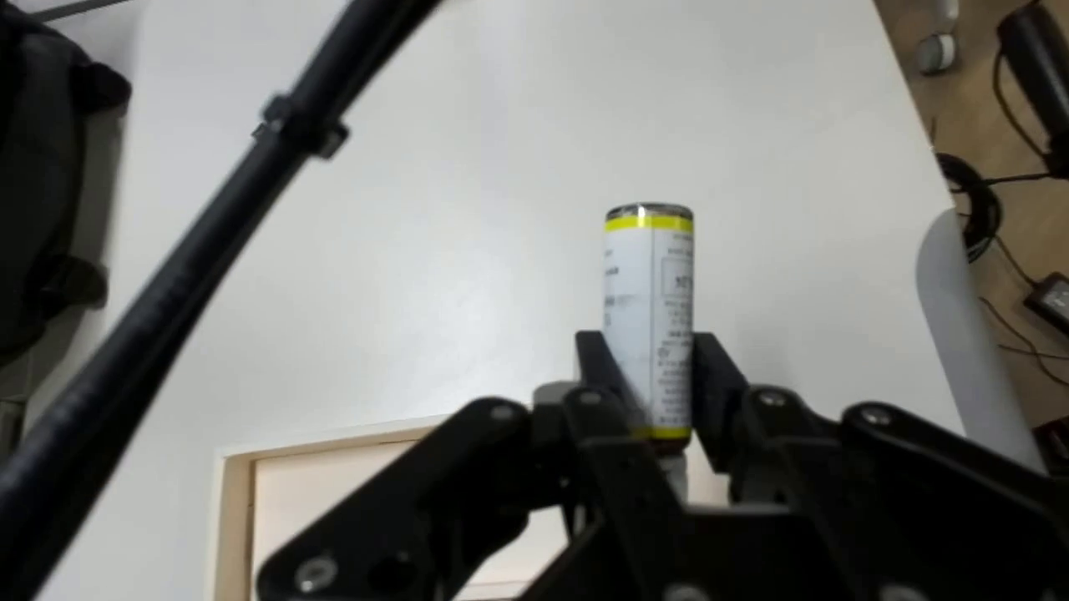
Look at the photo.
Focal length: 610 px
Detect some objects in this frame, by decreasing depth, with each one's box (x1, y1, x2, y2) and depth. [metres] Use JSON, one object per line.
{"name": "caster wheel", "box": [914, 33, 958, 76], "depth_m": 1.081}
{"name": "black backpack", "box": [0, 0, 130, 366], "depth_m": 0.428}
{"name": "shallow wooden box", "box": [206, 416, 727, 601], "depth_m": 0.360}

